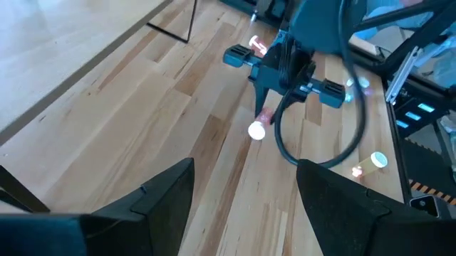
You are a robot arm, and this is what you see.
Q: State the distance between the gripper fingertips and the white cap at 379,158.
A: About 14.5 inches from the white cap at 379,158.
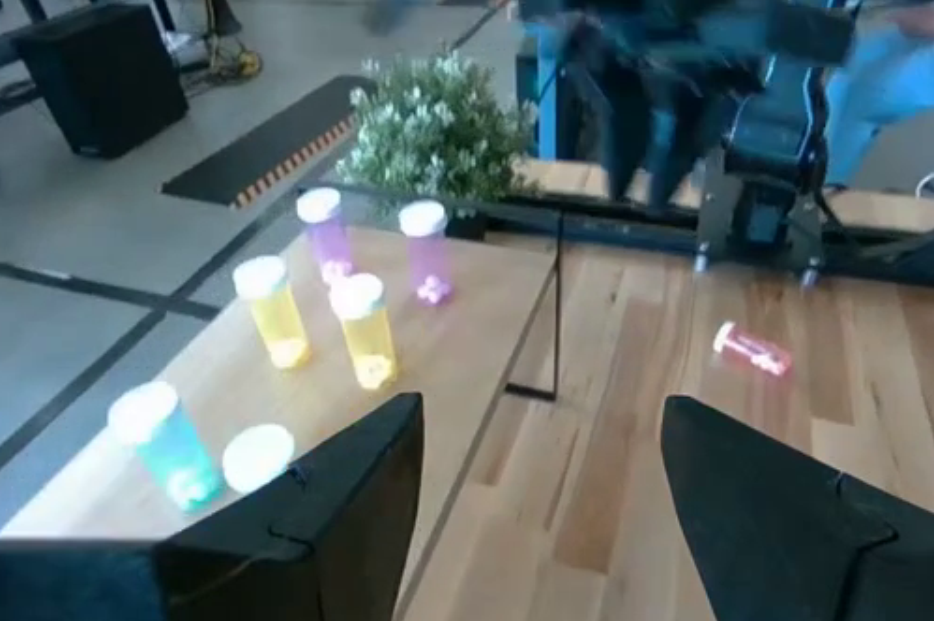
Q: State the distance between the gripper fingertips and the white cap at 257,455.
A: About 6.1 inches from the white cap at 257,455.
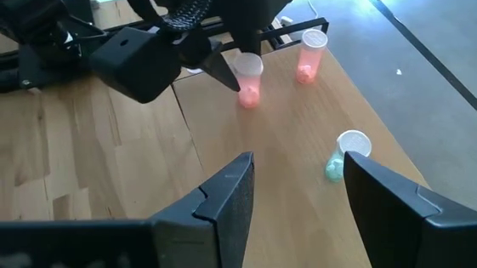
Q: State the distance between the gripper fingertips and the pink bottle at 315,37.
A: About 8.0 inches from the pink bottle at 315,37.
